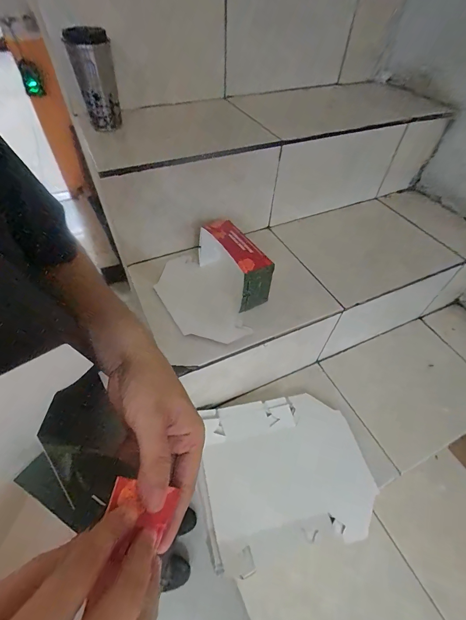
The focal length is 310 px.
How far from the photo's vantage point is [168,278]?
0.72m

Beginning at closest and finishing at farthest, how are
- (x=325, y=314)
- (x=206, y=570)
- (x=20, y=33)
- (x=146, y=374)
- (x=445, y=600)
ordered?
(x=146, y=374)
(x=325, y=314)
(x=445, y=600)
(x=206, y=570)
(x=20, y=33)

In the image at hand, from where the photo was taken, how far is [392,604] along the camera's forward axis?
717mm

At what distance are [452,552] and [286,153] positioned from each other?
3.537 feet

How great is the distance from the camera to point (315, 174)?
32.62 inches

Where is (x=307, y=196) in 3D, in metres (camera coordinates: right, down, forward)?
(0.215, -0.328, 0.893)

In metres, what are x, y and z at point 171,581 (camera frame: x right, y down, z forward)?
(-0.206, 0.905, 1.030)

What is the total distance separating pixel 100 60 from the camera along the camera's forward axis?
2.017ft

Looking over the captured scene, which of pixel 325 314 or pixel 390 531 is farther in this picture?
pixel 390 531

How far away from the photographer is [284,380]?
80.4cm

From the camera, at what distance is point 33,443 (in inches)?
11.43

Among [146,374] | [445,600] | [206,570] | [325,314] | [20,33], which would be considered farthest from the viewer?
[20,33]

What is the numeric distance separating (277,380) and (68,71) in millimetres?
1029

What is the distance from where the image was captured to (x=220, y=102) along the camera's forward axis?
2.757 feet

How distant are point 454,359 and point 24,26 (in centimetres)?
231.9

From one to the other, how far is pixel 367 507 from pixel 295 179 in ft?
2.63

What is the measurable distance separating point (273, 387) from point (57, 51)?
110.4cm

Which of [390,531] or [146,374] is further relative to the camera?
[390,531]

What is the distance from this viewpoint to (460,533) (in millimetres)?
805

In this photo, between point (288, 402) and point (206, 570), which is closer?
point (288, 402)

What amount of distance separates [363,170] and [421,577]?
102.8 centimetres

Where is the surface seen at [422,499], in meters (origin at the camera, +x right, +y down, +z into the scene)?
(0.516, 0.514, 0.842)

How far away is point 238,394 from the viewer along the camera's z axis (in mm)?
767
